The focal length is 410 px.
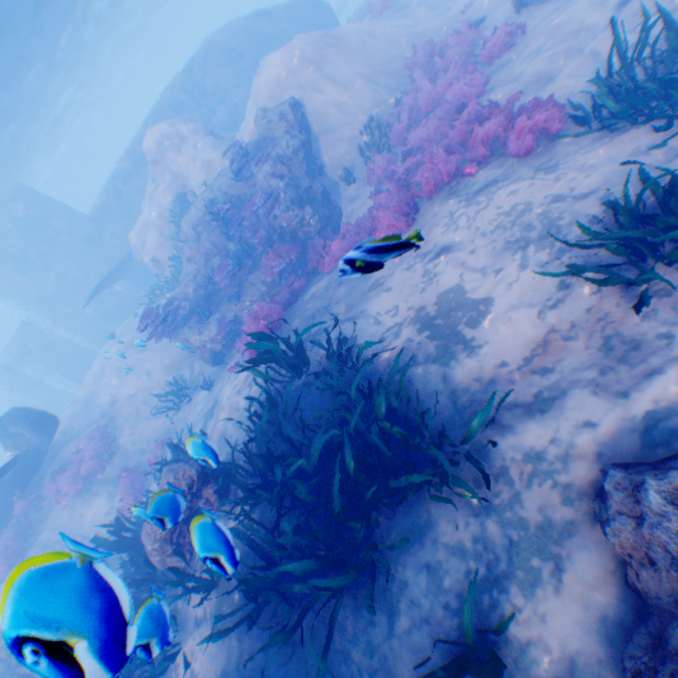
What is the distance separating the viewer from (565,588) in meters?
3.93

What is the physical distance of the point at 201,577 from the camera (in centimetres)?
662

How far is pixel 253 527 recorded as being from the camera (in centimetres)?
580

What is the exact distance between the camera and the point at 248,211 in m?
12.5

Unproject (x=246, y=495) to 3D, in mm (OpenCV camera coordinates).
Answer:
(-1431, 2433, 6269)

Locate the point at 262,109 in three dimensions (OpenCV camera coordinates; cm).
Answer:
(-258, -769, 1368)

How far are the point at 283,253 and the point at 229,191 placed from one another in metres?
4.74

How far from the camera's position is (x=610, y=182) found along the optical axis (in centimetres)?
606

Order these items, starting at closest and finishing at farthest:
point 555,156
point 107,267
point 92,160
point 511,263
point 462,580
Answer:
point 462,580
point 511,263
point 555,156
point 107,267
point 92,160

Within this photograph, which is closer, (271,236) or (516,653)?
(516,653)

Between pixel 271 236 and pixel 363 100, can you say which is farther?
pixel 363 100

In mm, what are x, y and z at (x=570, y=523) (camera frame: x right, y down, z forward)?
(2344, 1870, 4119)

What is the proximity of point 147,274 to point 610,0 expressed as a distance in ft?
87.9

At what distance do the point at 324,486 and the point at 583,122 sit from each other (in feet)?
24.3

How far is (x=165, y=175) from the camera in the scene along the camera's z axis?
63.1 ft

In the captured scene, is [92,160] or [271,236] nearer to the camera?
[271,236]

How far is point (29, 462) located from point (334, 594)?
1515 centimetres

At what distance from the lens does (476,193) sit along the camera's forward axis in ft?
25.8

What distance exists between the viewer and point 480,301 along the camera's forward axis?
249 inches

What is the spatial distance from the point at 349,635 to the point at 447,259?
584 centimetres

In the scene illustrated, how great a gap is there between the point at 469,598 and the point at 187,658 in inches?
209

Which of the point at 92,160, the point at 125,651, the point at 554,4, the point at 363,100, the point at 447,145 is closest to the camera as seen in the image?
the point at 125,651

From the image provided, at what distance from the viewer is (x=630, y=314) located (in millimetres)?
4719
